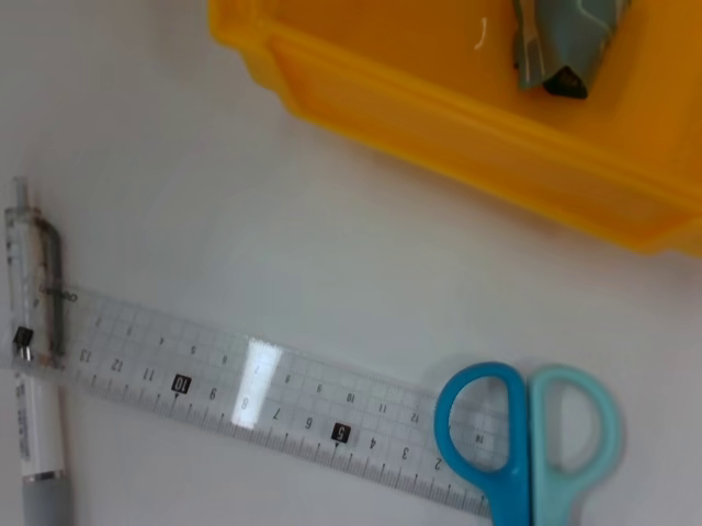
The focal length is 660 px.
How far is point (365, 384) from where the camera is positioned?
0.198 m

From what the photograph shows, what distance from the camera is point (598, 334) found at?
0.198 meters

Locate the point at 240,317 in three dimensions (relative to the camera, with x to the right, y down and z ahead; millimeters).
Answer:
(-37, 16, 206)

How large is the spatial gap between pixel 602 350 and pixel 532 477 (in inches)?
1.69

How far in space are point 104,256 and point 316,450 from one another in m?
0.092

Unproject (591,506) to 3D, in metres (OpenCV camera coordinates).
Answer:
(0.065, 0.068, 0.187)

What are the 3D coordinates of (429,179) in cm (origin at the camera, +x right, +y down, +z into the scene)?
(2.3, -2.7, 21.2)

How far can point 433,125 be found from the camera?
16.4 centimetres

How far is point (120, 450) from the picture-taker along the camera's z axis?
0.655 feet

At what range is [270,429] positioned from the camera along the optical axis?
19.6 cm

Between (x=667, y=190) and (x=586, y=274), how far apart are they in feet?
0.191

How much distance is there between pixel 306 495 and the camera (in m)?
0.193

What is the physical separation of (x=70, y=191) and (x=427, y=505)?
15.0 cm

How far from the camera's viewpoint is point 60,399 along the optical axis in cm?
20.1

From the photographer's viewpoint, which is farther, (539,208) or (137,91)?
(137,91)

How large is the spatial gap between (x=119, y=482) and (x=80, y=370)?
0.116 ft

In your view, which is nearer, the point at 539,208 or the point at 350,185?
the point at 539,208

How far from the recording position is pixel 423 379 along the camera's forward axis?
0.649 ft

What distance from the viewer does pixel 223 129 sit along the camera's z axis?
0.221 meters

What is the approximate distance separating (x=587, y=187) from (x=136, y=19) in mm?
166
